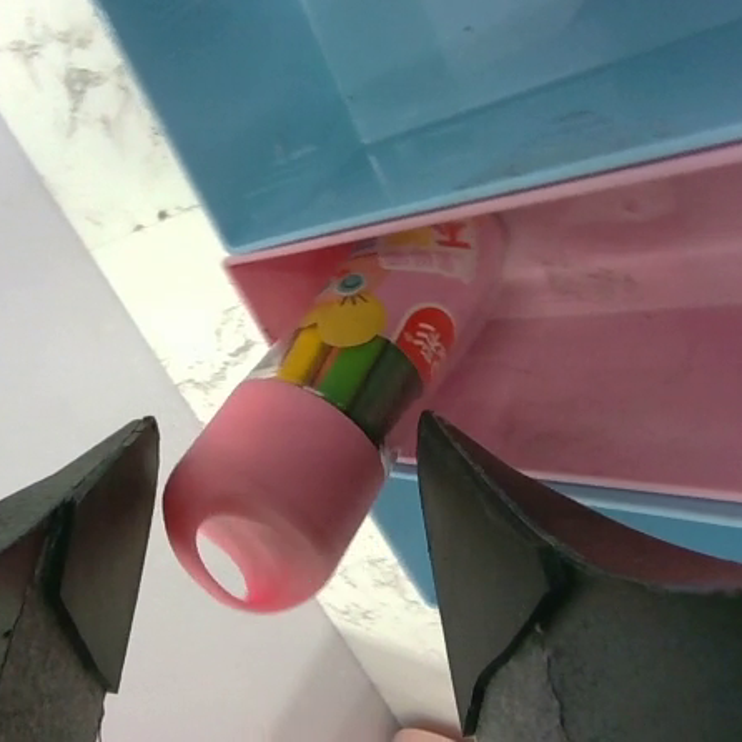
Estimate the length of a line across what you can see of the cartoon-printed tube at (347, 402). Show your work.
Physical size ≈ 3.5 cm
Edges: (268, 355), (399, 434)
Apparent size = √((399 − 268)² + (434 − 355)²) = 153 px
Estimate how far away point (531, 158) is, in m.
0.12
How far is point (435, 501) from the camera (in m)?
0.13
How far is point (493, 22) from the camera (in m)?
0.17
